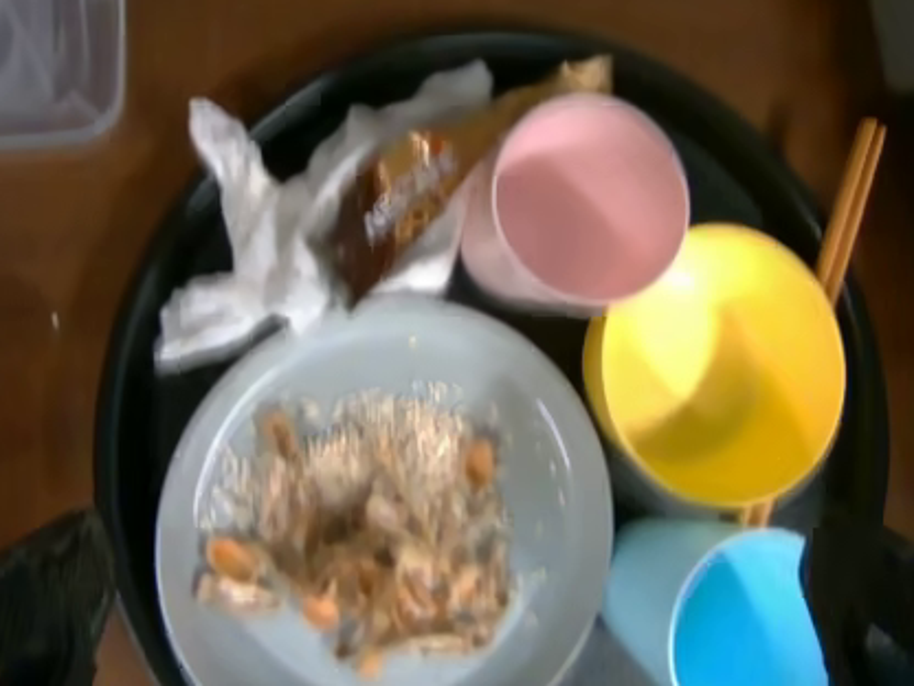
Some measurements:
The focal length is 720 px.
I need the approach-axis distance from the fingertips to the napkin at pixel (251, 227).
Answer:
7.3 inches along the approach axis.
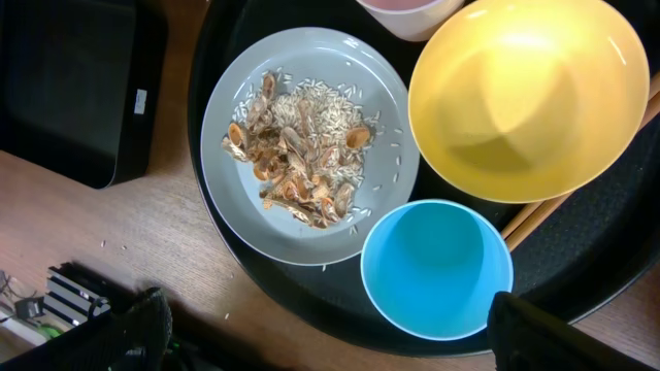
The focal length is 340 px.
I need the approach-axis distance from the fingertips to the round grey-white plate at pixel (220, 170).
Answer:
8.1 inches along the approach axis.
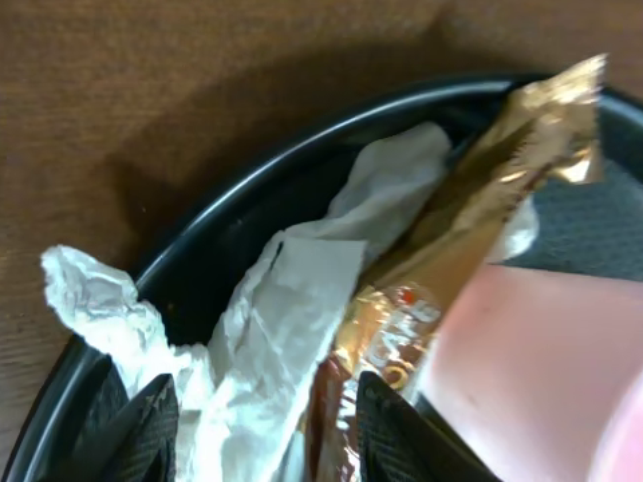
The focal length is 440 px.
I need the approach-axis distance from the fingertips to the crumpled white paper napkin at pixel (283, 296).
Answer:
1.4 inches along the approach axis.
